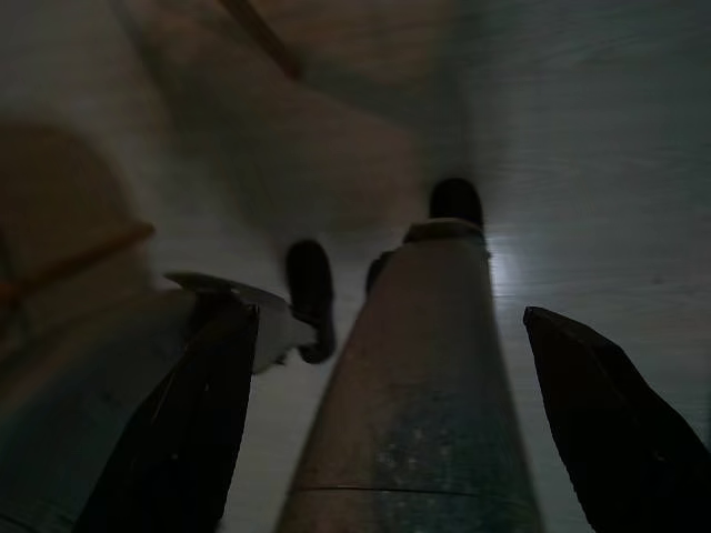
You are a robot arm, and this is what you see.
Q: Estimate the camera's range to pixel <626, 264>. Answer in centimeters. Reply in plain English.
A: Around 56.8cm.
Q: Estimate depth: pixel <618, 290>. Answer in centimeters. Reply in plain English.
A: Looks like 57.9cm.
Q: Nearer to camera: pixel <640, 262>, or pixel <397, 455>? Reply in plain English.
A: Pixel <397, 455> sits closer.
